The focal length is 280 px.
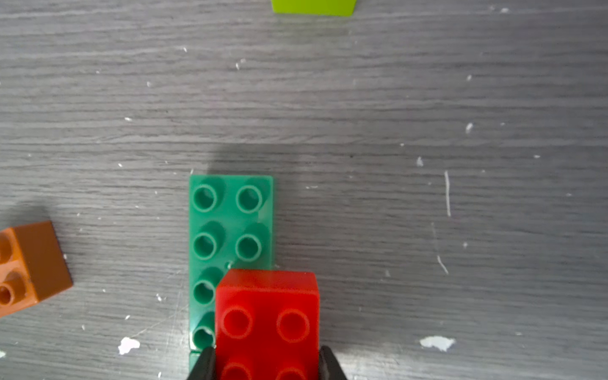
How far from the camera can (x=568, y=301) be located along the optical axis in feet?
0.392

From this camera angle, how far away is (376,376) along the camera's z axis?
0.122 m

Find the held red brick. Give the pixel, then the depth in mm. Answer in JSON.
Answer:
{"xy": [267, 323], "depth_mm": 82}

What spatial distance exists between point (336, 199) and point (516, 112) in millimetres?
72

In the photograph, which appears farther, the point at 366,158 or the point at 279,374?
the point at 366,158

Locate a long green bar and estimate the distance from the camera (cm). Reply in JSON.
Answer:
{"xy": [228, 223], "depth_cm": 10.2}

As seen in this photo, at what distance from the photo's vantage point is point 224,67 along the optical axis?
0.118m

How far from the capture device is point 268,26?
117 millimetres

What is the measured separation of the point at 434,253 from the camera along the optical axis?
12.0cm

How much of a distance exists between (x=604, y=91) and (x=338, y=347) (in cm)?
13.2

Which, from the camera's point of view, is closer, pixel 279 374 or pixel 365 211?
pixel 279 374

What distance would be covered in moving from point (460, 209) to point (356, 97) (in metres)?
0.058

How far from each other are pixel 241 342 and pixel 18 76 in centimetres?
15.2

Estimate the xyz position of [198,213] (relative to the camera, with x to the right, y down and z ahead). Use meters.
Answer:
(-0.040, 0.008, 0.102)

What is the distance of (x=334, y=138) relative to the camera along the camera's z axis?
0.118 metres

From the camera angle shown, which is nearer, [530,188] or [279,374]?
[279,374]

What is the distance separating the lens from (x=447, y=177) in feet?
0.388

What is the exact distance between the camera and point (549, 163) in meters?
0.118

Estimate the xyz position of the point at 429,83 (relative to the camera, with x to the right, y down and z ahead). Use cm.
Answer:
(4.7, -3.8, 11.7)
